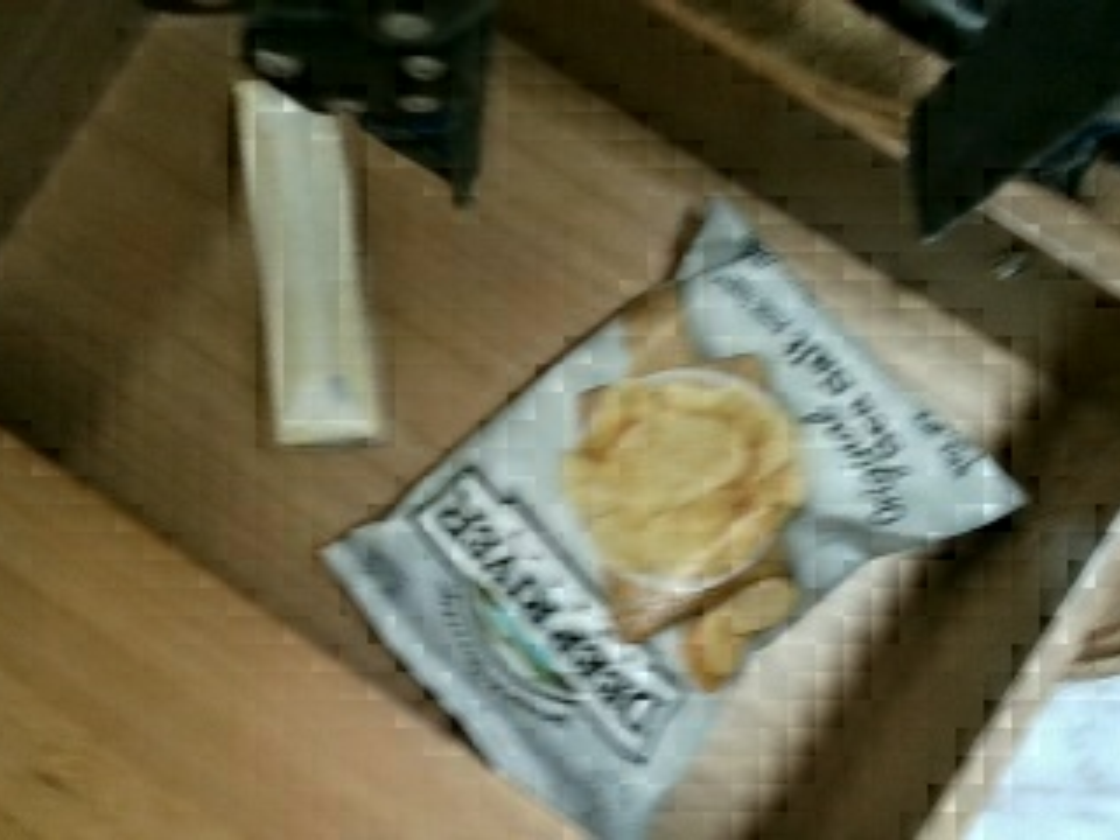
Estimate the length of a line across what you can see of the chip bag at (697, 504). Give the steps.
Actual size ≈ 16.4 cm
Edges: (458, 720), (864, 355)
Size in pixels = √((864 − 458)² + (720 − 355)²) = 546 px
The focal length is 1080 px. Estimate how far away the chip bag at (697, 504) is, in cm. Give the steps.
Distance from the camera = focal length × actual size ÷ size in pixels = 1080 × 16.4 ÷ 546 = 32.4 cm
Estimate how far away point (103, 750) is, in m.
0.27
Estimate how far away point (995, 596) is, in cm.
31.5
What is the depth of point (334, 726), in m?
0.27
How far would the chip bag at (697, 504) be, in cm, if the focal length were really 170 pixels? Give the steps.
Distance from the camera = focal length × actual size ÷ size in pixels = 170 × 16.4 ÷ 546 = 5.1 cm
